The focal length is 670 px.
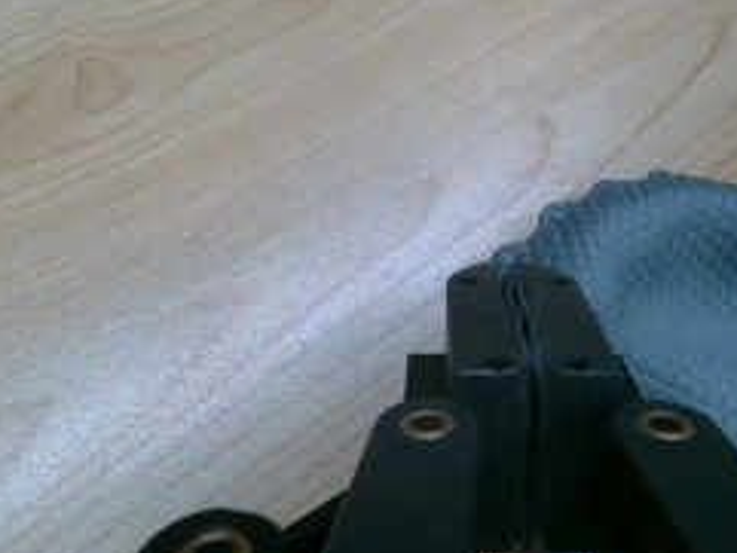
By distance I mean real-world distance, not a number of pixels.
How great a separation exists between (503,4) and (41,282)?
0.122m

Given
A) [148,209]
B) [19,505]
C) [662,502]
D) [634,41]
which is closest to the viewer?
[662,502]

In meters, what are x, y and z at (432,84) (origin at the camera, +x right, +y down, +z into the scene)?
(0.015, -0.045, 0.153)

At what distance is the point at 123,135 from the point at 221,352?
0.173ft

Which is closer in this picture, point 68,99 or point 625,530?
point 625,530

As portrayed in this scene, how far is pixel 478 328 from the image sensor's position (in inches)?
3.39

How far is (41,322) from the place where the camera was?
12.6 centimetres

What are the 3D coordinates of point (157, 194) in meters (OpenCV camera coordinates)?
(-0.042, -0.016, 0.138)

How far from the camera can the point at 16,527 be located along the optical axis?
11.2 centimetres

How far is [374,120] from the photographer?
14.8 centimetres

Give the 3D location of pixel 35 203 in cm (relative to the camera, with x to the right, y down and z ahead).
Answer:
(-6.4, -1.4, 13.6)

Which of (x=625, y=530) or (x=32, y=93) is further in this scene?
(x=32, y=93)

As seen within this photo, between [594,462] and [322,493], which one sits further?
[322,493]

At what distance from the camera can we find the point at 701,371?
0.343 ft

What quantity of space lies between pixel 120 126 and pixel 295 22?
0.153 ft

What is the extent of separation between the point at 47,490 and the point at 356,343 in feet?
0.184

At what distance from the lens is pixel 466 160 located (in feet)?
0.475

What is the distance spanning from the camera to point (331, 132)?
0.480ft

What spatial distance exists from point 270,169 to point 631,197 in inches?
2.87

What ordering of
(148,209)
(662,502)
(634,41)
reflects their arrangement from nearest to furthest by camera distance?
1. (662,502)
2. (148,209)
3. (634,41)

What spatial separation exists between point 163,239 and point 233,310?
0.81 inches

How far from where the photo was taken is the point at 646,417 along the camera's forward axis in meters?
0.066

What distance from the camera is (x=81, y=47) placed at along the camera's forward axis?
153 millimetres
